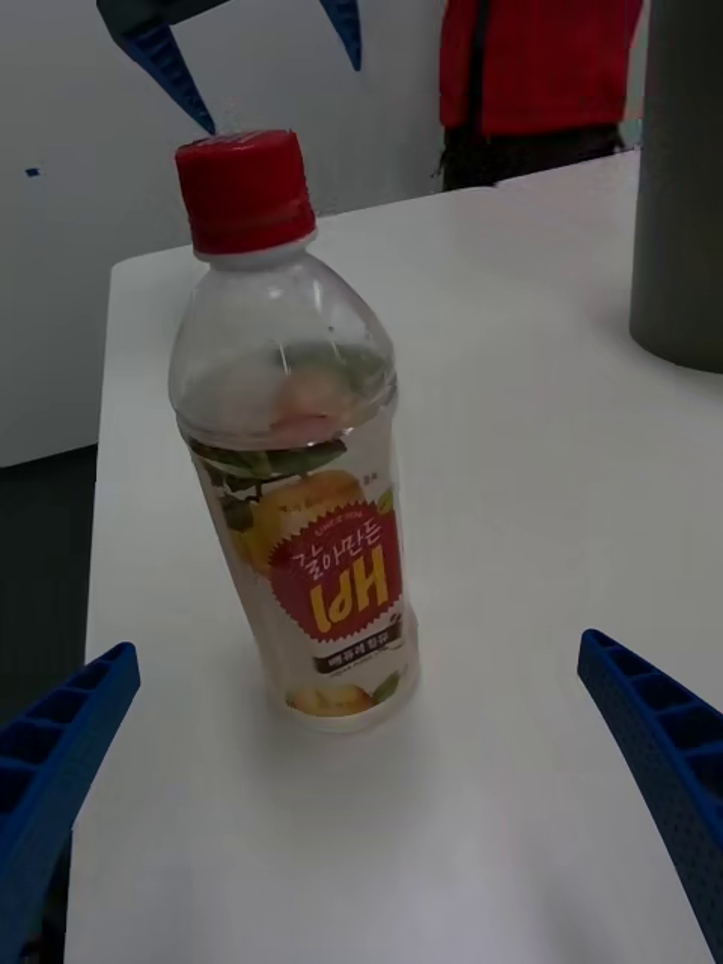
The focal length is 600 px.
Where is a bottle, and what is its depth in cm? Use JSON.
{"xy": [285, 399], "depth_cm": 15.0}
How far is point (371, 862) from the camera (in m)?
0.196
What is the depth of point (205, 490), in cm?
17.7
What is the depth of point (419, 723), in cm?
23.3
